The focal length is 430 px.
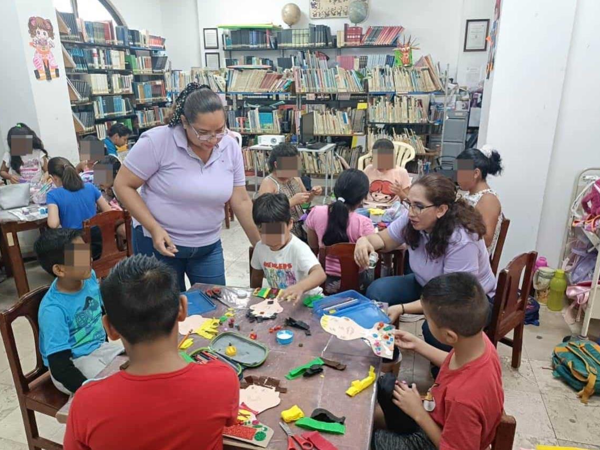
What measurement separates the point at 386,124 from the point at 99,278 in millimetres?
4449

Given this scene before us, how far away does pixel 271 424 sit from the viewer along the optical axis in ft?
3.74

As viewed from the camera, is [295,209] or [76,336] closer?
[76,336]

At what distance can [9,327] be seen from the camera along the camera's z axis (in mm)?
1571

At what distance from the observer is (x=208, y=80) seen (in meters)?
6.61

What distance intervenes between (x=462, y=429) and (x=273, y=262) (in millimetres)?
1141

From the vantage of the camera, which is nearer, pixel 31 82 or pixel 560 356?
pixel 560 356

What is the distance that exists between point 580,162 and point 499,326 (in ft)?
5.59

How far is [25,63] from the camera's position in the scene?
4256mm

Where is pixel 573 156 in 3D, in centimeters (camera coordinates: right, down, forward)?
(199, -50, 315)

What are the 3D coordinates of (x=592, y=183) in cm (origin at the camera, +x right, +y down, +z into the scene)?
(196, -28, 290)

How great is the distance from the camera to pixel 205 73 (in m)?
6.61

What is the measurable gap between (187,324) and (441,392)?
899 mm

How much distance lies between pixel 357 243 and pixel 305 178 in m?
2.59

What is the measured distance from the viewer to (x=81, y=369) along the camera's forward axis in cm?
167

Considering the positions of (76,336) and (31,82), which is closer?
(76,336)

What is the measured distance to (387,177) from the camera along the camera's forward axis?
362 cm

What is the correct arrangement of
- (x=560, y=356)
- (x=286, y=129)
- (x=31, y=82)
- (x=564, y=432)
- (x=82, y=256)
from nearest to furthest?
(x=82, y=256), (x=564, y=432), (x=560, y=356), (x=31, y=82), (x=286, y=129)

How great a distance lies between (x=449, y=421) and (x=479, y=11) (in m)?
6.38

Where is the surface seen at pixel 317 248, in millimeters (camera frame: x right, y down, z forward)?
(107, 146, 2709)

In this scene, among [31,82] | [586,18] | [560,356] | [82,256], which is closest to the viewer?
[82,256]

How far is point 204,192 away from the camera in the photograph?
76.7 inches

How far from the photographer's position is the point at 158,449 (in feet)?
3.09
